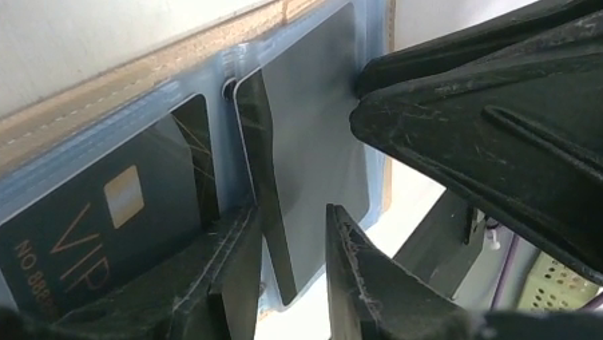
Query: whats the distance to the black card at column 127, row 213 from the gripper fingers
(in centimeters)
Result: Around 5.2 cm, I'd say.
